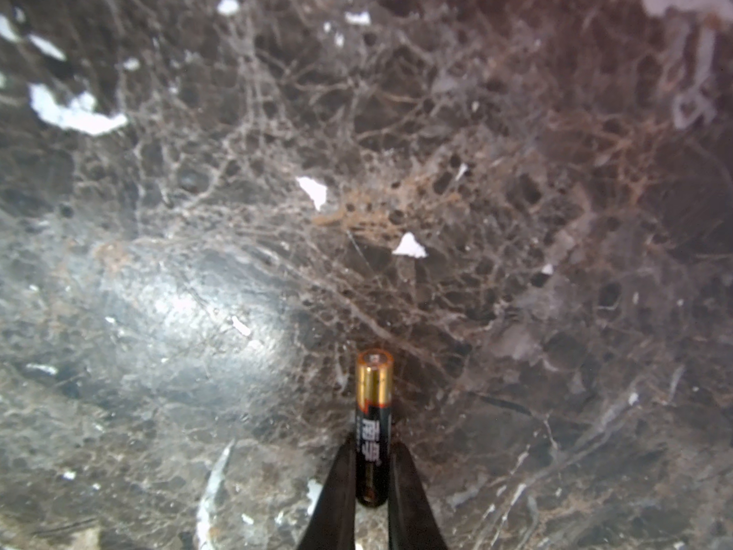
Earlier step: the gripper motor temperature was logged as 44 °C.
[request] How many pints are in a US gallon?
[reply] There are 8 US pints in one US gallon.
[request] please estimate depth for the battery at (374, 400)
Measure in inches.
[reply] 3.3
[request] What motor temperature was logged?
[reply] 44 °C
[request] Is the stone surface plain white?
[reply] No, it's dark brown with pale veins
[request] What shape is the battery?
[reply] A slim cylinder
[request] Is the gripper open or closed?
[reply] The gripper is partly closed, with its jaws around the battery.
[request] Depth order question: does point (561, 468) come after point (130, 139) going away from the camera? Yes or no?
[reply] yes
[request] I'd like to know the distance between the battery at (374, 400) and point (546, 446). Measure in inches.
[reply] 2.3
